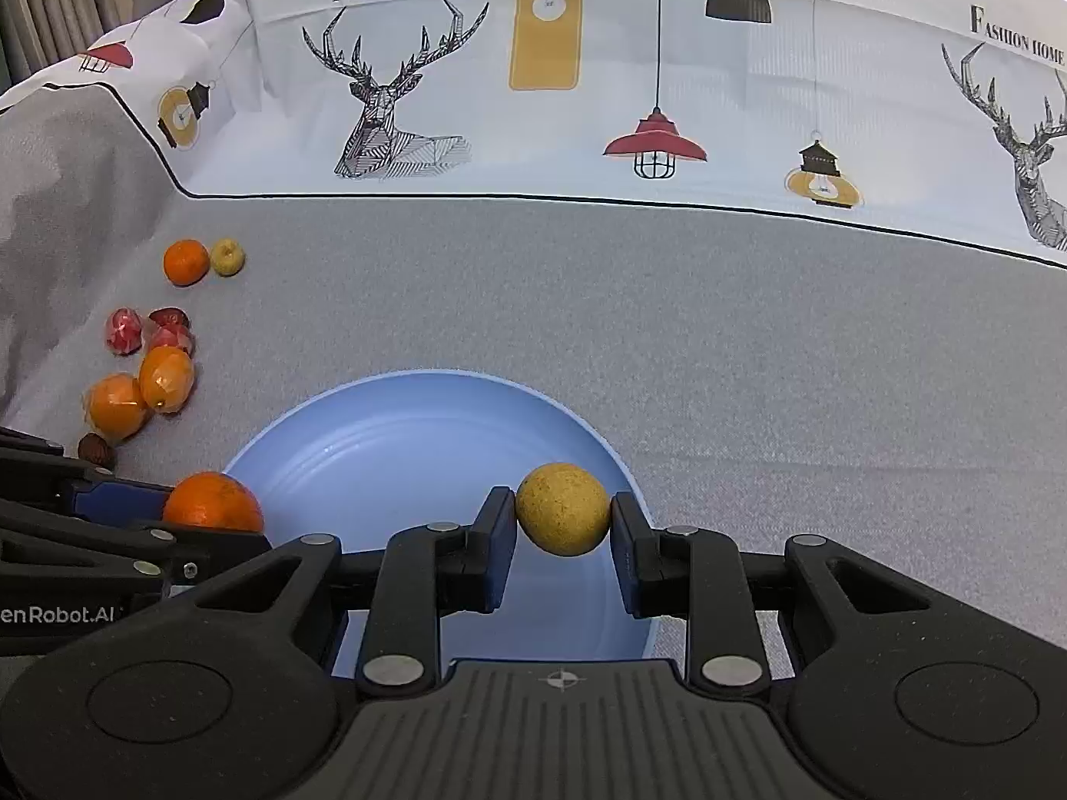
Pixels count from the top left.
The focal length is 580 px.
[request] In standard pixel coordinates, does the round yellow fruit seen at x=562, y=504 have a larger x-coordinate than the orange seen at x=208, y=497?
[reply] yes
[request] To centre the red fruit seen at x=123, y=330 in a zoomed-in view, which direction should the image itself be dragged, right or left?
[reply] right
[request] Ranked by vertical place in the image, with rank 1 nearest the top edge, which of the orange seen at x=208, y=497 or the red fruit seen at x=123, y=330 has the lower-numbered rank?
[reply] the red fruit
[request] Discarding the one that sits higher in the picture, which of the red fruit seen at x=123, y=330 or the round yellow fruit seen at x=562, y=504 is kept?
[reply] the round yellow fruit
